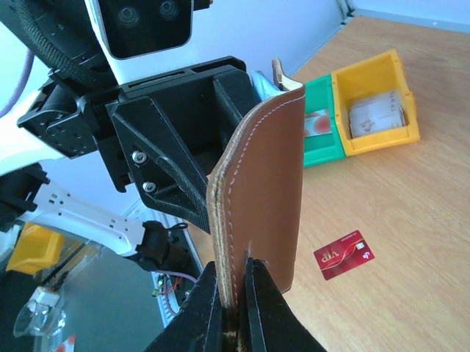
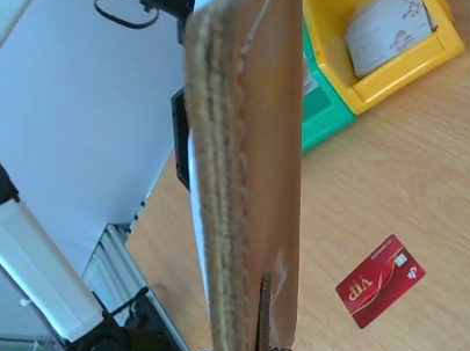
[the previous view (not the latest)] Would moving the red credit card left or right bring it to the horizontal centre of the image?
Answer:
left
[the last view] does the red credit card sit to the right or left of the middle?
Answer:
right
